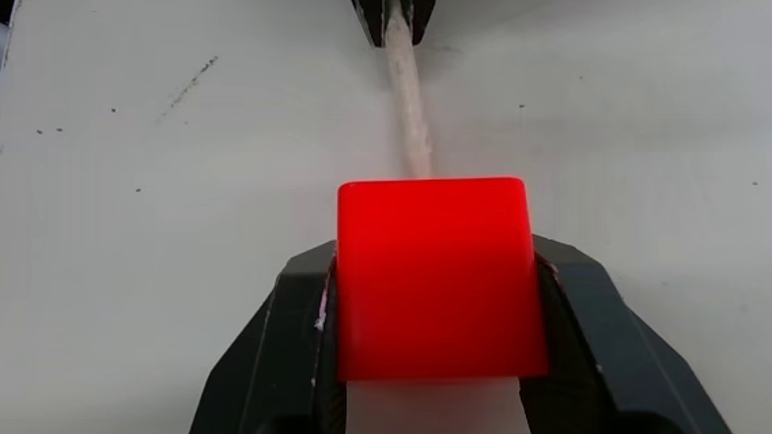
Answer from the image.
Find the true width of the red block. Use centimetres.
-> 2.9 centimeters
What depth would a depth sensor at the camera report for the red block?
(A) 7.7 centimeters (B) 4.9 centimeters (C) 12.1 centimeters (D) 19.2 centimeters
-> (A)
